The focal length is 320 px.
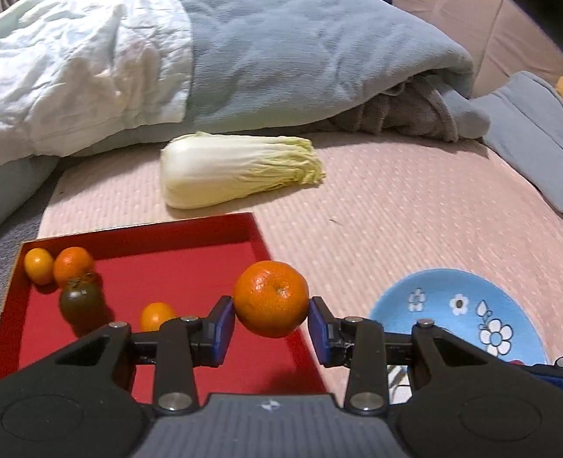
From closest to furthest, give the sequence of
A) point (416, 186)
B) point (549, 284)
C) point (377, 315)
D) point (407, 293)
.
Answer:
point (377, 315)
point (407, 293)
point (549, 284)
point (416, 186)

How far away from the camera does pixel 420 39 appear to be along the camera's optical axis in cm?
45.9

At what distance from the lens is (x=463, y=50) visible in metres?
0.489

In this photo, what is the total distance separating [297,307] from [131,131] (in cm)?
38.8

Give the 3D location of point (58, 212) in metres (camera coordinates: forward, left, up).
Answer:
(0.323, 0.267, 0.020)

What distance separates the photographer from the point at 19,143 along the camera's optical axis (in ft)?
0.915

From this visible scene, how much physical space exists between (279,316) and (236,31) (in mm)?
415

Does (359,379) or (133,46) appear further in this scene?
(133,46)

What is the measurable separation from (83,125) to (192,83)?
0.150 metres

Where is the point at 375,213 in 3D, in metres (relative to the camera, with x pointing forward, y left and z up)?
(0.384, -0.114, 0.019)

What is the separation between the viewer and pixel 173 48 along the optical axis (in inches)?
13.80

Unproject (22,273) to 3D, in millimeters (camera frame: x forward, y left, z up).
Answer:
(233, 244, -42)

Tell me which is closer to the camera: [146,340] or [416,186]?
[146,340]

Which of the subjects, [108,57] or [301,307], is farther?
[108,57]

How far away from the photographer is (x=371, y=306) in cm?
28.3

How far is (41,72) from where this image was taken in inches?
10.53

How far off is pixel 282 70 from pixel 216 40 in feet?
0.328

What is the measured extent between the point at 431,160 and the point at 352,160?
0.162 metres

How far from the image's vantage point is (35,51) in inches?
10.49

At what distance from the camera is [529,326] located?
0.239 meters

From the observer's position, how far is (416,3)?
40.69 inches

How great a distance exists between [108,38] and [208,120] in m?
0.179

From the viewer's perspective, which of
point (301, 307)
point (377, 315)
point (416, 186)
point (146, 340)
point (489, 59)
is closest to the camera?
point (146, 340)
